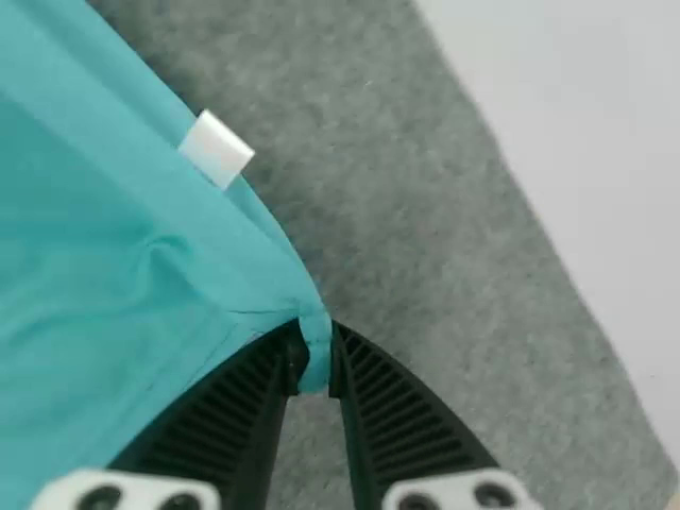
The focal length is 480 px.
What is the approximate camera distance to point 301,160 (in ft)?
0.777

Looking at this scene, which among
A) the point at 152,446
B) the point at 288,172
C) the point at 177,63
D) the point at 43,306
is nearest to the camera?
the point at 152,446

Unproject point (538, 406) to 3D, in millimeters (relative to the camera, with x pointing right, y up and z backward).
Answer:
(133, -107, -340)

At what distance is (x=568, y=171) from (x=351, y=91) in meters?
0.146

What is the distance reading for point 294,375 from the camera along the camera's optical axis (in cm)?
11.9

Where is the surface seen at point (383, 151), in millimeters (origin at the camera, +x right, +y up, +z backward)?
(18, 57, -262)

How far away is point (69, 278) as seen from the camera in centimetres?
16.7

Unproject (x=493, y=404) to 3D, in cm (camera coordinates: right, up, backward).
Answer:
(9.4, -9.8, -31.6)

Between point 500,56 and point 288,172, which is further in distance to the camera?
point 500,56

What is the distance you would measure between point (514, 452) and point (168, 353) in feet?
0.830

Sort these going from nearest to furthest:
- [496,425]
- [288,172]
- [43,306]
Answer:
[43,306] → [288,172] → [496,425]

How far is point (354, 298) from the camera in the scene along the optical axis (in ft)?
0.841

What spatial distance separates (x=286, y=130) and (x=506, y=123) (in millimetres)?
147

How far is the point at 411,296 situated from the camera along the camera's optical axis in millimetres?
277

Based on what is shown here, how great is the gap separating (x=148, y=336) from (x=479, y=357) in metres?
0.207

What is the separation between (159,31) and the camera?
0.201 m

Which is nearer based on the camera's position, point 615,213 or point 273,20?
point 273,20

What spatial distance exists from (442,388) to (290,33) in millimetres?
215

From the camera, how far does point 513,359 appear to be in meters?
0.325

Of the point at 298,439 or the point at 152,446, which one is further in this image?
the point at 298,439

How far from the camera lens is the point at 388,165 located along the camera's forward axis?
10.41 inches

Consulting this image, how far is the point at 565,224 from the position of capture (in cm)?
32.9
